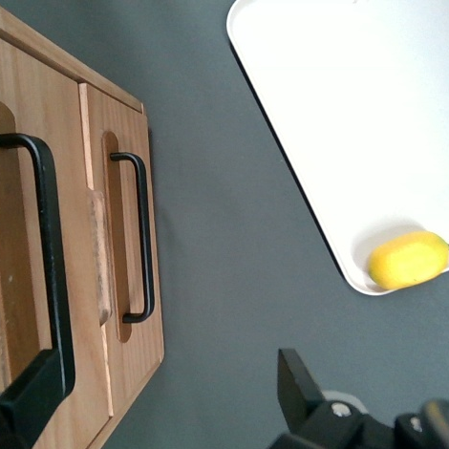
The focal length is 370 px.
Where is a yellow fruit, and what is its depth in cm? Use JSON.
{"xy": [412, 258], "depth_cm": 37.8}
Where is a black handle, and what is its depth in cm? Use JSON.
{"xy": [117, 157], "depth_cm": 35.2}
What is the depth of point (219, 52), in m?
0.45
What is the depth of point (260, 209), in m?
0.46
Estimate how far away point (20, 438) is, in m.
0.11
